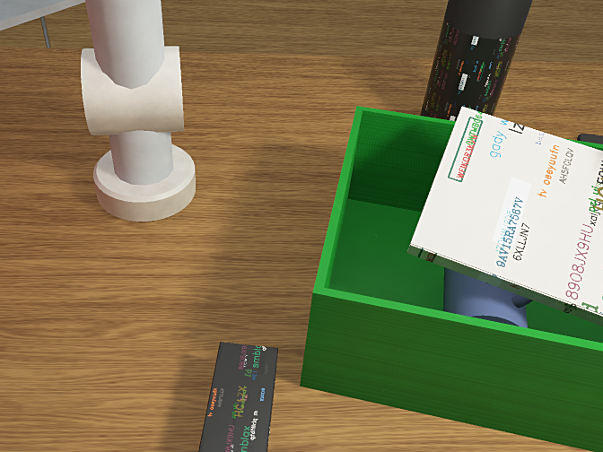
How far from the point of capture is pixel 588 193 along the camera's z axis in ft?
1.731

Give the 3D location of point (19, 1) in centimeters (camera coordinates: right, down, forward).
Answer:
(-61.1, -48.7, 130.5)

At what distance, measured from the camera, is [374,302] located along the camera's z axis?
17.31 inches

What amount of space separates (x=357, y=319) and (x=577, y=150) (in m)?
0.257

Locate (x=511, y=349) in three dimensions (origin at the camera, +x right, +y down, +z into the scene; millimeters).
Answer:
(147, 87, 441)

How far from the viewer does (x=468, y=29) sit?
0.688m

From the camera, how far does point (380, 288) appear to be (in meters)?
0.609

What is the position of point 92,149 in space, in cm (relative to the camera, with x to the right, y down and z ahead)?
(-25.5, -9.4, 74.2)

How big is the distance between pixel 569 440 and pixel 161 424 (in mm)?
323

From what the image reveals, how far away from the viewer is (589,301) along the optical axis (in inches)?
18.99

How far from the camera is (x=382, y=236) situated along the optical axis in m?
0.664

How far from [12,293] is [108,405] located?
161 millimetres

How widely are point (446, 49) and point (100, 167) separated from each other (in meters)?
0.414

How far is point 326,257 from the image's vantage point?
18.45 inches

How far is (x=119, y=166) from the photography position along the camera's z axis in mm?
636

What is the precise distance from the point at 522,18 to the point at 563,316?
323mm

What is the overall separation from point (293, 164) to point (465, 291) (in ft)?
0.966

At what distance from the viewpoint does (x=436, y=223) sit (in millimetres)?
510
